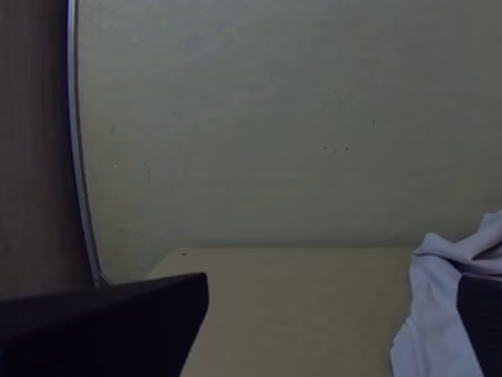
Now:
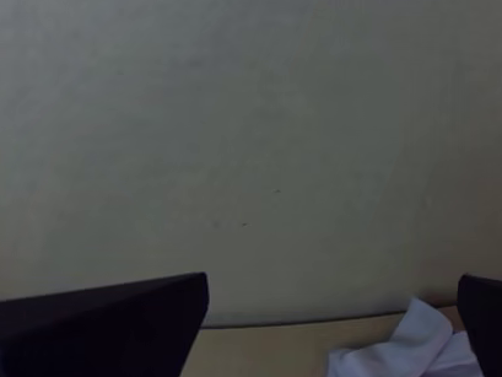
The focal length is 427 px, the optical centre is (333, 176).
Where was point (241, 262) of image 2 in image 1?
[341, 181]
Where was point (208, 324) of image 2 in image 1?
[305, 248]
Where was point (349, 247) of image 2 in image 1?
[428, 172]
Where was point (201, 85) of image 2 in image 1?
[323, 37]
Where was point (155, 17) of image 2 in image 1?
out of view
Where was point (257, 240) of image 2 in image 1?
[356, 160]
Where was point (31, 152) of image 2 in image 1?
[186, 82]
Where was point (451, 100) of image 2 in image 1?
[495, 53]
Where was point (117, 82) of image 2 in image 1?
[263, 33]
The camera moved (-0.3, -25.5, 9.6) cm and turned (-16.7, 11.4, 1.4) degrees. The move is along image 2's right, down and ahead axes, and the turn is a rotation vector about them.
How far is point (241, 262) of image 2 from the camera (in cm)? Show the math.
In image 1: (341, 181)
Lens distortion: small
Without the rotation = (341, 181) rotated by (16.7, -11.4, -1.4) degrees = (252, 53)
Parallax in y = 53 - 262 = -209 px
Pixels from centre = 53 - 176 = -123 px
Depth = (focal length * move down - pixels from centre * move ahead) / parallax = (427 * (-25.5) - (-123) * 9.6) / (-209) = (-10888.5 - (-1180.8)) / (-209) = -9707.7 / (-209) = 46.4 cm
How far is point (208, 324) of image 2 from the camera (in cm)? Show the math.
In image 1: (305, 248)
Lens distortion: too large to triangulate
Depth by eye ~ 49.2 cm
